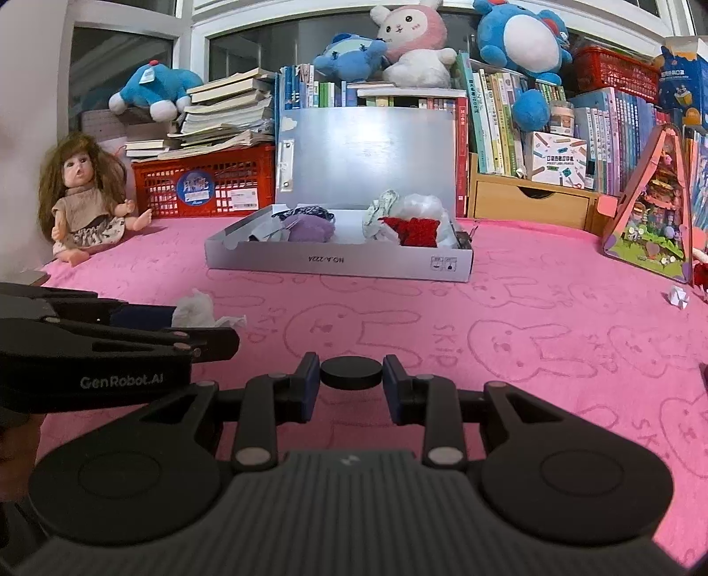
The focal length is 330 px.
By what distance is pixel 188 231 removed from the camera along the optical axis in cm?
53.0

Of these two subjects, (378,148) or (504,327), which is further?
(378,148)

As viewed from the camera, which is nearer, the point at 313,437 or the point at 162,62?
the point at 313,437

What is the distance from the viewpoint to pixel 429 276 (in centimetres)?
33.1

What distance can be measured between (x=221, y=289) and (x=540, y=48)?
2.351 feet

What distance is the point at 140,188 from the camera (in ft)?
2.148

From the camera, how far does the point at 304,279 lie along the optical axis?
33.9 centimetres

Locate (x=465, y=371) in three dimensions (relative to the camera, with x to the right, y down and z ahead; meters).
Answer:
(0.077, 0.060, 0.204)

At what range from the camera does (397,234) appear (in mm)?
374

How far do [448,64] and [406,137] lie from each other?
204mm

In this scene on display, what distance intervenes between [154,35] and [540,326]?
1.040 m

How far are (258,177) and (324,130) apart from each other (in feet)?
0.505

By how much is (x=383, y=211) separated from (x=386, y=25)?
1.561ft

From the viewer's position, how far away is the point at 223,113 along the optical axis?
0.559 m

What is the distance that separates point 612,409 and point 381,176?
0.491 metres

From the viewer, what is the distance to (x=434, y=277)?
13.02 inches

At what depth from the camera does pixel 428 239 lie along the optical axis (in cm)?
36.3

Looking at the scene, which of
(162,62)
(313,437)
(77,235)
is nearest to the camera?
(313,437)

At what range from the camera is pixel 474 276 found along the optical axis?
350 mm

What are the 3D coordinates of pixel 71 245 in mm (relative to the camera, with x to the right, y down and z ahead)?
(-472, -62, 408)

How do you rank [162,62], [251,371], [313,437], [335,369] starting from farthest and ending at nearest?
[162,62] > [251,371] > [313,437] > [335,369]

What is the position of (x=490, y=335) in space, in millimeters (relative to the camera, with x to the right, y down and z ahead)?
(111, 43, 242)

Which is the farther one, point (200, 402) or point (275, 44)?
point (275, 44)
